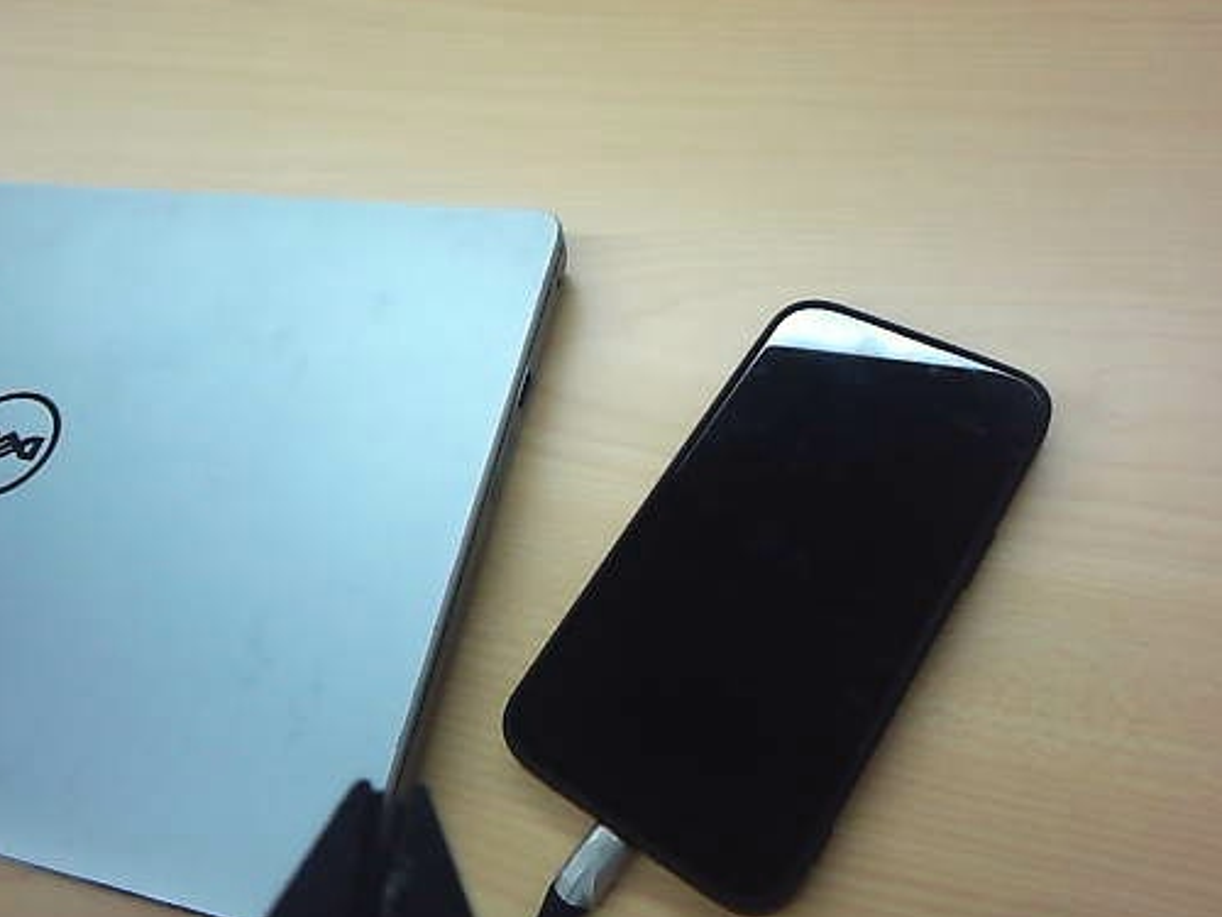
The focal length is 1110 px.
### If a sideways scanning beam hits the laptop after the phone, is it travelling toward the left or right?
left

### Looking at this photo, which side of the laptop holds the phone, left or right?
right

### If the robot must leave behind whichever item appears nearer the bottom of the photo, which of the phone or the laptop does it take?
the laptop

